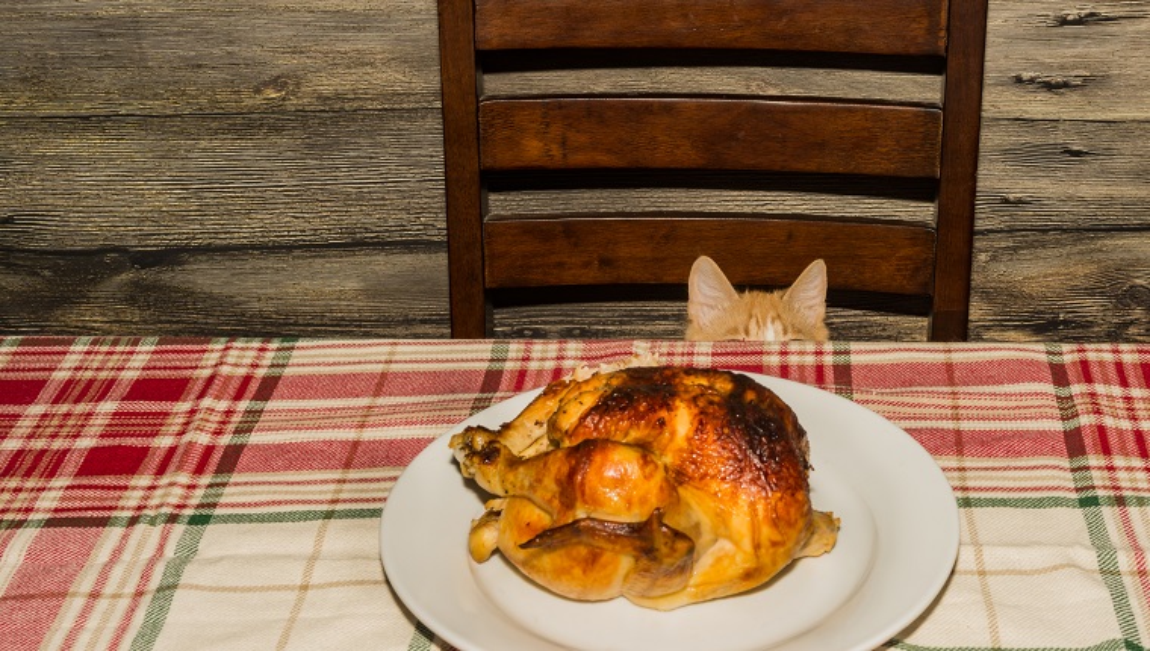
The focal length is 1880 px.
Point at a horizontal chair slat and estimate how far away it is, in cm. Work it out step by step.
Location: (711, 133)
Edge pixels: (480, 129), (938, 138)
Apparent size = √((938 - 480)² + (138 - 129)²) = 458 px
Actual size ≈ 33.7 cm
Depth = focal length · actual size / apparent size = 1880 · 33.7 / 458 = 138.3 cm
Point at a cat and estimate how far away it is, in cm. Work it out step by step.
Location: (755, 308)
Edge pixels: (687, 305), (825, 309)
Apparent size = √((825 - 687)² + (309 - 305)²) = 138 px
Actual size ≈ 11.4 cm
Depth = focal length · actual size / apparent size = 1880 · 11.4 / 138 = 155.3 cm
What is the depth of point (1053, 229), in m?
1.817
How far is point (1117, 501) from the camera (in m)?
1.015
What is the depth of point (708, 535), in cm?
92.0
